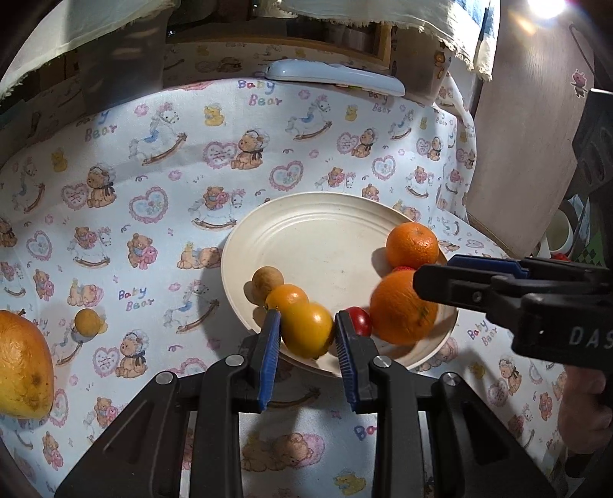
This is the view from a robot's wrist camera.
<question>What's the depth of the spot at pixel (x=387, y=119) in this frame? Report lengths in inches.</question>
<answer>8.8 inches</answer>
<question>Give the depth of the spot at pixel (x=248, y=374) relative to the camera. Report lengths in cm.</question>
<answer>7.4 centimeters</answer>
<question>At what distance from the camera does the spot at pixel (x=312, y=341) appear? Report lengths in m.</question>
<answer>0.106 meters</answer>
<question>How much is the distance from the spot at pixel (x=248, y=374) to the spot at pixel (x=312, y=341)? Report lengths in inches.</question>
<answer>1.6 inches</answer>
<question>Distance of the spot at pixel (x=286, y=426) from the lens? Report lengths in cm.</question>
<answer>11.1 centimeters</answer>
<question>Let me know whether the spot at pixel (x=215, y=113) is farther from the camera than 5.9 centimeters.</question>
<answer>yes</answer>
